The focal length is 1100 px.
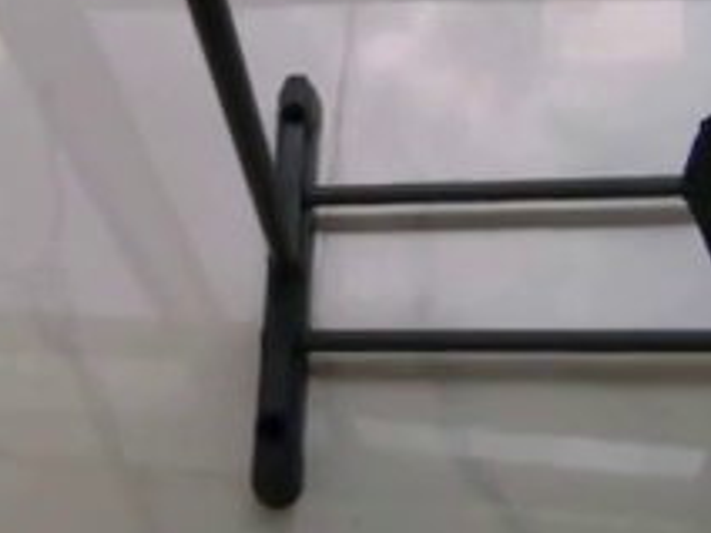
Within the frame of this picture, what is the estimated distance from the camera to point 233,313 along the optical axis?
95.9 centimetres

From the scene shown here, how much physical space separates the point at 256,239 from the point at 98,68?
26.7cm

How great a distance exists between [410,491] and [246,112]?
0.328 metres

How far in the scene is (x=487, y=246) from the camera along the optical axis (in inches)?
38.06

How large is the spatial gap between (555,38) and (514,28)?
0.127ft

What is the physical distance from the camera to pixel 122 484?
0.894 meters

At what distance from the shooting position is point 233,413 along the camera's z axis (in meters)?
0.917

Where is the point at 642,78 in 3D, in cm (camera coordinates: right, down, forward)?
(25.1, -17.1, 102.8)

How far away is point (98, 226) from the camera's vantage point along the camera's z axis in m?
1.007

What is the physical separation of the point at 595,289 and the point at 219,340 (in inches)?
12.27

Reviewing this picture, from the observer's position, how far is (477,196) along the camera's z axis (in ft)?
3.173

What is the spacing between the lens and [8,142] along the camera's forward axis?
1.058m

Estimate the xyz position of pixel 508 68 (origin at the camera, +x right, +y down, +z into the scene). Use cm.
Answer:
(13.7, -18.6, 104.5)

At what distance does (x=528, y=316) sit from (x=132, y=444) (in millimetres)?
341

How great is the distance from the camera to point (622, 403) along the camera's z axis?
0.899 metres

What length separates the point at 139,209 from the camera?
3.319ft

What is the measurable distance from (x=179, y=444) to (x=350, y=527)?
154 millimetres

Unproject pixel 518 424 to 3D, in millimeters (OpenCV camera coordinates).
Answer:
(121, 120, 897)
